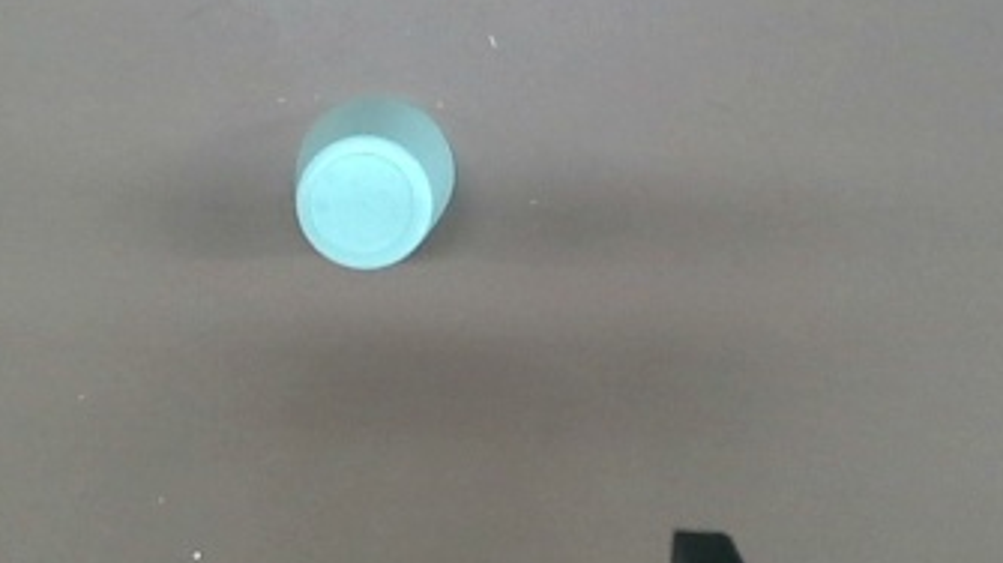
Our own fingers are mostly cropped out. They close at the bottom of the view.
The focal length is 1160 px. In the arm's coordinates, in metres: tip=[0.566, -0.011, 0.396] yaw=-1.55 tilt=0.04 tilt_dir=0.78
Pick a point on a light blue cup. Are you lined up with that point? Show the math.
Light blue cup: at (372, 160)
Where the gripper would land: (403, 213)
Error right in the image ~ -0.013 m
Error up in the image ~ 0.022 m
Image right, in the arm's axes = (cos(yaw), sin(yaw)) = (cos(-1.55), sin(-1.55)) = (0.021, -1.000)
Image up, in the arm's axes = (-sin(yaw), cos(yaw)) = (1.000, 0.021)
Move = error right * image right + error up * image up = -0.013 * (0.021, -1.000) + 0.022 * (1.000, 0.021) = (0.022, 0.013) m
New position = tip + move = (0.566, -0.011) + (0.022, 0.013) = (0.588, 0.002) m
Distance to move = sqrt(0.022**2 + 0.013**2) = 0.026 m
Lined up (within 0.02 m)? 0.026 >= 0.02, so no
